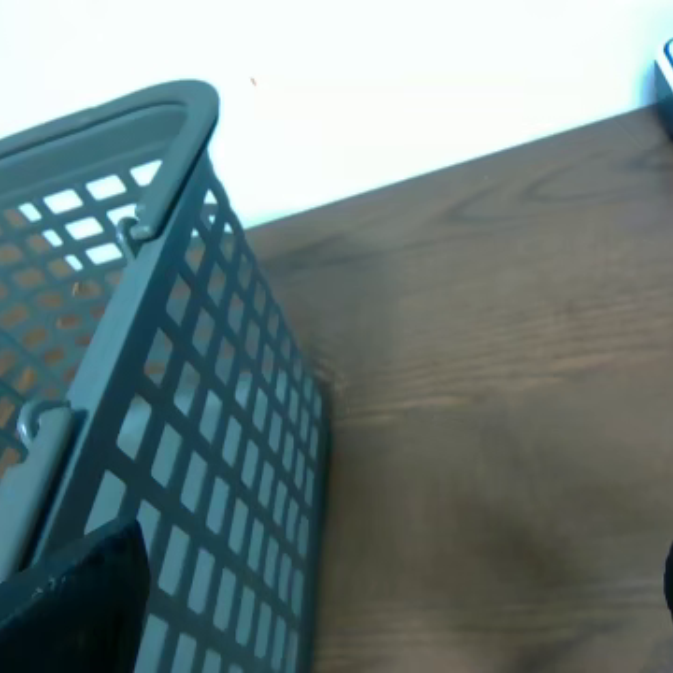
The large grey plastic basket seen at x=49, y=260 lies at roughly 441 millimetres from the camera.
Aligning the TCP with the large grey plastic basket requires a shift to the left.
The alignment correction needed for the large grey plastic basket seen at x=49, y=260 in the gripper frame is 262 millimetres to the left and 72 millimetres down.
